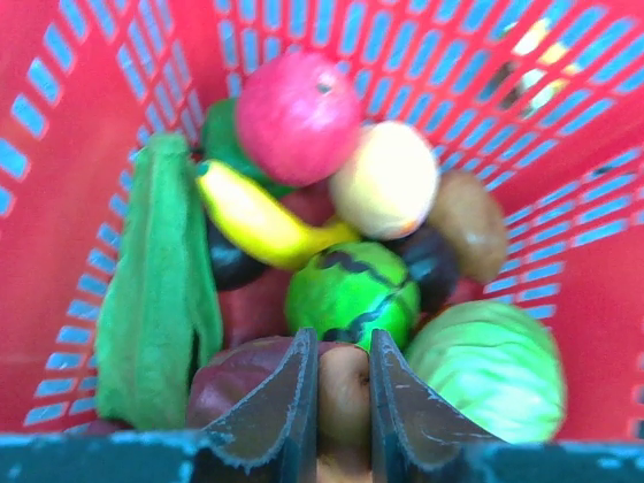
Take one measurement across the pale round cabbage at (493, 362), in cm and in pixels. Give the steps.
Physical span ≈ 7.9 cm
Edges: (438, 316), (562, 418)
Apparent span = √((562 − 438)² + (418 − 316)²) = 161 px
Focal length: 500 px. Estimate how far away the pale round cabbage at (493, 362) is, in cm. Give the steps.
Depth = focal length × physical span ÷ apparent span = 500 × 7.9 ÷ 161 = 24.5 cm
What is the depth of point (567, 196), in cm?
33.2
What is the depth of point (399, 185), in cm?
32.7
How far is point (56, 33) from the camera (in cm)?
19.2
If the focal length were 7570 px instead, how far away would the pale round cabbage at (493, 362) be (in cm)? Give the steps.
Depth = focal length × physical span ÷ apparent span = 7570 × 7.9 ÷ 161 = 371.4 cm
